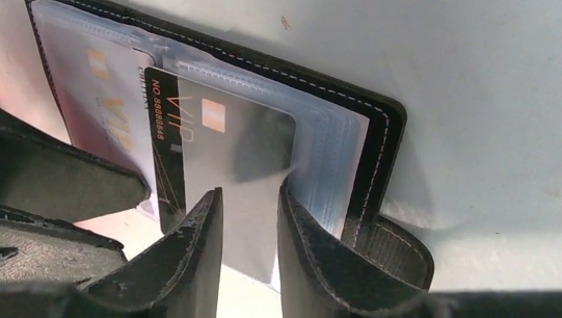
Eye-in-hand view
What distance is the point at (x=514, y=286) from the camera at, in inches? It's about 5.0 in away.
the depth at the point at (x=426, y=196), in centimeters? The point at (x=426, y=196) sits about 12.8 cm away.
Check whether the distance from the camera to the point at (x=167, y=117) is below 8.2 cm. No
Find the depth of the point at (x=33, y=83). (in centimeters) The camera is 22.5 cm from the point at (x=33, y=83).
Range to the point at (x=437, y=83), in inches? Looks like 4.3 in.
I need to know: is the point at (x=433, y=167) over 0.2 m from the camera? No
